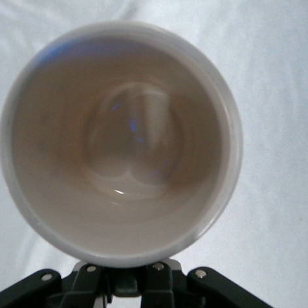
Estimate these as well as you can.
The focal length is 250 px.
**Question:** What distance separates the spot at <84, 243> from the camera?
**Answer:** That's 10.1 cm.

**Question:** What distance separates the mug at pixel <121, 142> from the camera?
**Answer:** That's 17.0 cm.

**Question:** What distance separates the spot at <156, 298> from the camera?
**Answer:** That's 8.8 cm.

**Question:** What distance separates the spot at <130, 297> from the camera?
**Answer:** That's 11.5 cm.

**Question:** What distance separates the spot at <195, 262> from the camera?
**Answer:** That's 27.0 cm.

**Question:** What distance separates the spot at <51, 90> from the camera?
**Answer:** That's 11.9 cm.

